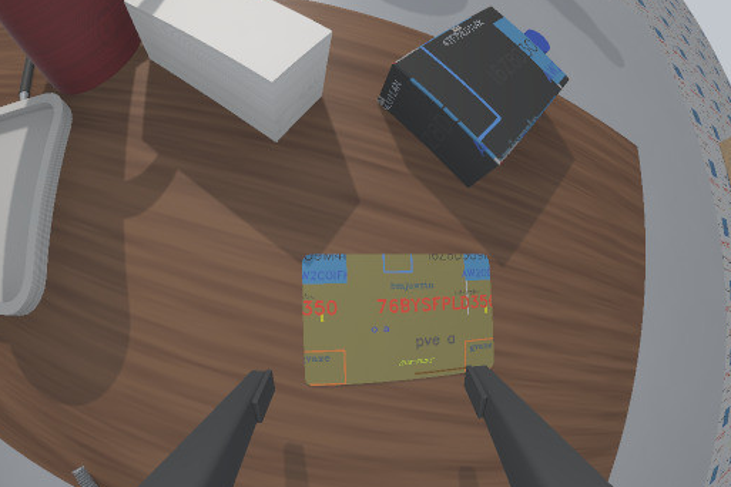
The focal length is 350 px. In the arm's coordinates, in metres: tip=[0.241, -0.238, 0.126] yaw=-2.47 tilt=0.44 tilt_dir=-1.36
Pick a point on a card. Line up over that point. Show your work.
Card: pixel (395, 316)
Going straight down, the gripper lands at: (353, 367)
Error right in the picture ≈ 0.018 m
Error up in the picture ≈ 0.021 m
Picture right, in the arm's axes = (cos(yaw), sin(yaw)) = (cos(-2.47), sin(-2.47)) = (-0.783, -0.622)
Picture up, in the arm's axes = (-sin(yaw), cos(yaw)) = (0.622, -0.783)
Move = error right × picture right + error up × picture up = 0.018 × (-0.783, -0.622) + 0.021 × (0.622, -0.783) = (-0.001, -0.028) m
Goal = tip + move = (0.241, -0.238) + (-0.001, -0.028) = (0.240, -0.266) m
Distance to move = √((-0.001)² + (-0.028)²) = 0.028 m
Lined up before moving (within 0.02 m)? 0.028 ≥ 0.02, so no
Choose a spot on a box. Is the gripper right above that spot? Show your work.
Box: pixel (472, 93)
Going straight down, the gripper lands at: (353, 367)
Error right in the picture ≈ 0.050 m
Error up in the picture ≈ 0.114 m
Picture right, in the arm's axes = (cos(yaw), sin(yaw)) = (cos(-2.47), sin(-2.47)) = (-0.783, -0.622)
Picture up, in the arm's axes = (-sin(yaw), cos(yaw)) = (0.622, -0.783)
Move = error right × picture right + error up × picture up = 0.050 × (-0.783, -0.622) + 0.114 × (0.622, -0.783) = (0.032, -0.120) m
Goal = tip + move = (0.241, -0.238) + (0.032, -0.120) = (0.273, -0.358) m
Distance to move = √(0.032² + (-0.120)²) = 0.124 m
Lined up (within 0.02 m)? 0.124 ≥ 0.02, so no
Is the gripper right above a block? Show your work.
Block: pixel (232, 46)
Going straight down, the gripper lands at: (353, 367)
Error right in the picture ≈ -0.050 m
Error up in the picture ≈ 0.115 m
Picture right, in the arm's axes = (cos(yaw), sin(yaw)) = (cos(-2.47), sin(-2.47)) = (-0.783, -0.622)
Picture up, in the arm's axes = (-sin(yaw), cos(yaw)) = (0.622, -0.783)
Move = error right × picture right + error up × picture up = -0.050 × (-0.783, -0.622) + 0.115 × (0.622, -0.783) = (0.111, -0.059) m
Goal = tip + move = (0.241, -0.238) + (0.111, -0.059) = (0.352, -0.297) m
Distance to move = √(0.111² + (-0.059)²) = 0.126 m
Lined up (within 0.02 m)? 0.126 ≥ 0.02, so no
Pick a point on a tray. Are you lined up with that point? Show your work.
Tray: pixel (3, 208)
Going straight down, the gripper lands at: (353, 367)
Error right in the picture ≈ -0.188 m
Error up in the picture ≈ 0.069 m
Picture right, in the arm's axes = (cos(yaw), sin(yaw)) = (cos(-2.47), sin(-2.47)) = (-0.783, -0.622)
Picture up, in the arm's axes = (-sin(yaw), cos(yaw)) = (0.622, -0.783)
Move = error right × picture right + error up × picture up = -0.188 × (-0.783, -0.622) + 0.069 × (0.622, -0.783) = (0.190, 0.063) m
Goal = tip + move = (0.241, -0.238) + (0.190, 0.063) = (0.431, -0.175) m
Distance to move = √(0.190² + 0.063²) = 0.200 m
Lined up (within 0.02 m)? 0.200 ≥ 0.02, so no
